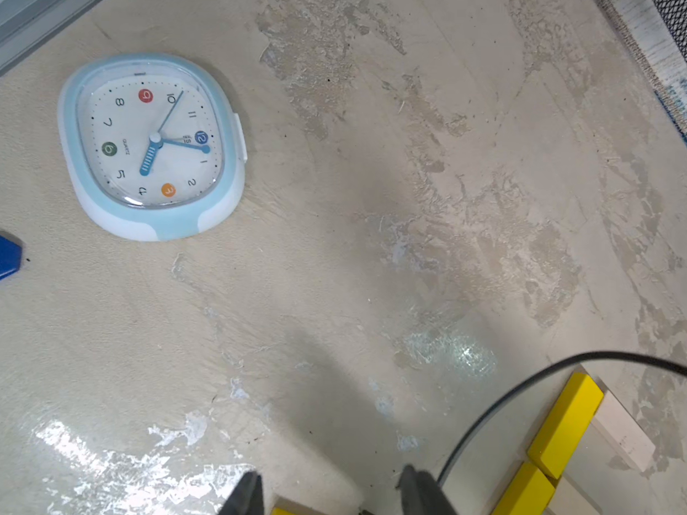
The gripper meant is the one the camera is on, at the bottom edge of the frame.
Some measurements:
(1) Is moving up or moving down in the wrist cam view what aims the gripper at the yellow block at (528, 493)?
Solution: Down
